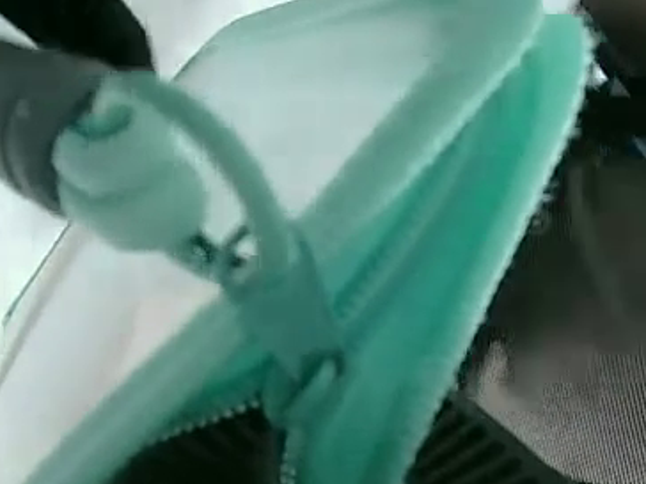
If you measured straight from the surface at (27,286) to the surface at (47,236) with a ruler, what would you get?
Approximately 23 mm
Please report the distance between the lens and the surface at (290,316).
Approximately 110 mm
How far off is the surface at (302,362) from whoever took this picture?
Approximately 111 mm
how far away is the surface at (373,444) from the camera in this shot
Approximately 108 mm
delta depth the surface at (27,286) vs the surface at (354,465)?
Approximately 242 mm
